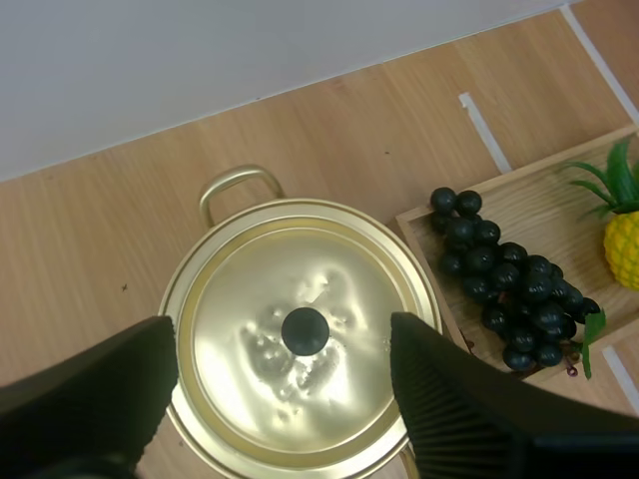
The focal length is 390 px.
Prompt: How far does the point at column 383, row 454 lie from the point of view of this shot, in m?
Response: 0.223 m

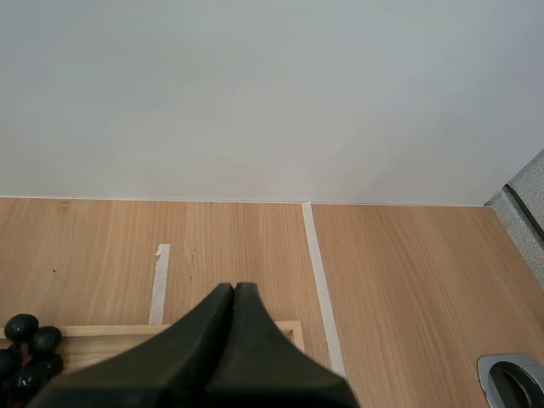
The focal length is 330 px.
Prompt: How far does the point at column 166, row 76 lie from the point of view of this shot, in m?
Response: 0.265 m

